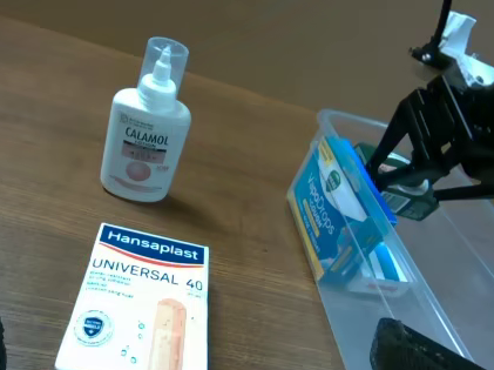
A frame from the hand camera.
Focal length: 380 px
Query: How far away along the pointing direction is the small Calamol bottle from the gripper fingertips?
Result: 21.5 cm
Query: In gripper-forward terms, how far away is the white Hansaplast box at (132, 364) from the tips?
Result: 7.3 cm
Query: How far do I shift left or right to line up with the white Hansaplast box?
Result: 3.1 cm left
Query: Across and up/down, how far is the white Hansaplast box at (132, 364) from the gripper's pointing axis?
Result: 3.1 cm left and 9.5 cm down
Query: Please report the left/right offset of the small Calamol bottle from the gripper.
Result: 3.1 cm left
